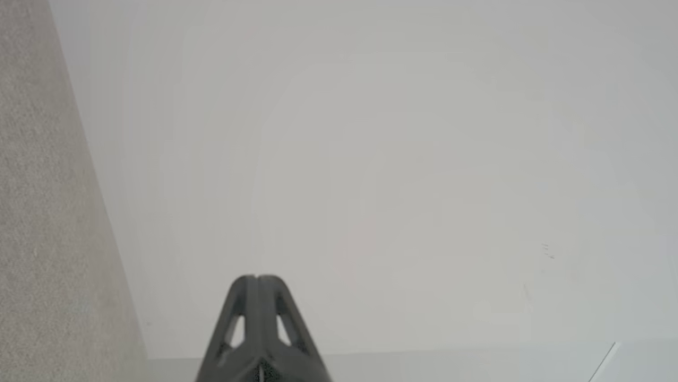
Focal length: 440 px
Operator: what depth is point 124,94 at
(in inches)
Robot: 21 inches
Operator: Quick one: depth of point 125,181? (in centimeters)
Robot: 60 centimeters
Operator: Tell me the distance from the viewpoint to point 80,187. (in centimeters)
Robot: 34 centimeters
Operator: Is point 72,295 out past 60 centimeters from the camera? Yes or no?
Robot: no
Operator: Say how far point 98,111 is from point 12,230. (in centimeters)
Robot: 36 centimeters
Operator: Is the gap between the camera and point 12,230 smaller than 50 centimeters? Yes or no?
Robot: yes
